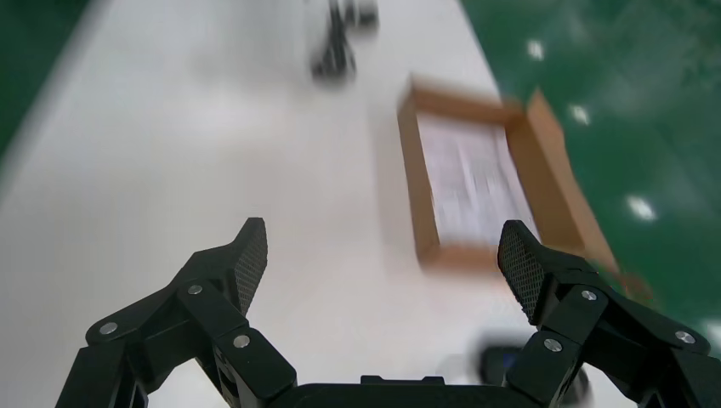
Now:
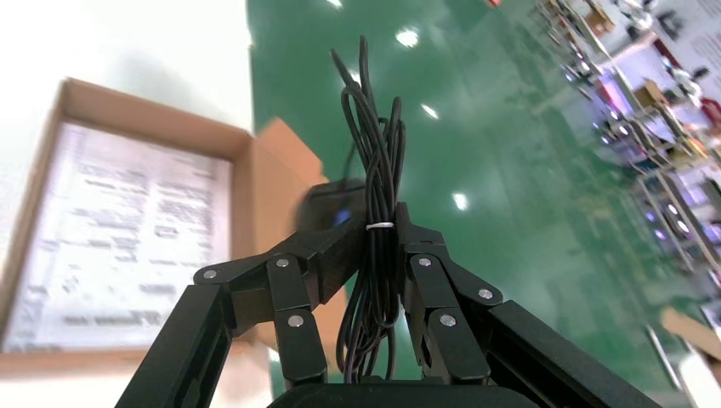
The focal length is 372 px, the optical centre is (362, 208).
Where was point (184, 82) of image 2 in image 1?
[452, 76]
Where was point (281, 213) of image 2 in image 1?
[560, 158]
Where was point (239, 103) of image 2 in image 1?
[491, 85]
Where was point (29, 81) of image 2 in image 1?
[371, 89]
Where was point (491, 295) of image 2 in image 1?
on the gripper
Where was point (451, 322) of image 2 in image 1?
on the gripper
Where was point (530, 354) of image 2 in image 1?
on the gripper
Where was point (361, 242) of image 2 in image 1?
moved
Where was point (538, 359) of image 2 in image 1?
on the gripper
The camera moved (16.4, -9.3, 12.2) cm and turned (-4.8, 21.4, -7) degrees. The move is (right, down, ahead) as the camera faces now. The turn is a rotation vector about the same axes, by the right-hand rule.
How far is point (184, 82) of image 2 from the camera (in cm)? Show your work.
Match in image 1: (452, 76)
Lens distortion: small
With the camera's turn undone = (452, 76) rotated by (4.8, -21.4, 7) degrees = (329, 47)
Parallax in x = 329 − 184 = 145 px
Pixels from centre = 329 − 362 = -33 px
Depth = (focal length × move right − pixels from centre × move ahead) / parallax = (372 × 16.4 − (-33) × 12.2) / 145 = (6100.8 − (-402.6)) / 145 = 6503.4 / 145 = 44.9 cm
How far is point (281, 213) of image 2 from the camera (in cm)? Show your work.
Match in image 1: (560, 158)
Lens distortion: small
With the camera's turn undone = (560, 158) rotated by (4.8, -21.4, 7) degrees = (412, 147)
Parallax in x = 412 − 281 = 131 px
Pixels from centre = 412 − 362 = 50 px
Depth = (focal length × move right − pixels from centre × move ahead) / parallax = (372 × 16.4 − 50 × 12.2) / 131 = (6100.8 − 610) / 131 = 5490.8 / 131 = 41.9 cm
